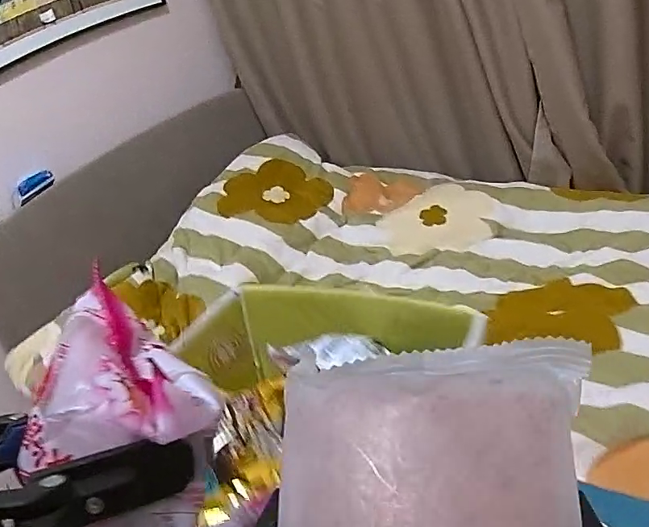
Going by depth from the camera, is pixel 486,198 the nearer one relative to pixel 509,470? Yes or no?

no

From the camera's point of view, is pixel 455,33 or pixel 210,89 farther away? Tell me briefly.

Checking pixel 210,89 against pixel 455,33, the farther from the camera turns out to be pixel 210,89.

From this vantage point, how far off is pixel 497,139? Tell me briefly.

Measured from the camera, pixel 497,139 is 4.2 ft away.

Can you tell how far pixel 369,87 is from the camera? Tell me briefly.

In this image, the depth of pixel 369,87 is roughly 4.8 ft.

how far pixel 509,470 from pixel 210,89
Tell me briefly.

The straight-line distance between pixel 509,470 and pixel 210,89 is 5.5 ft.

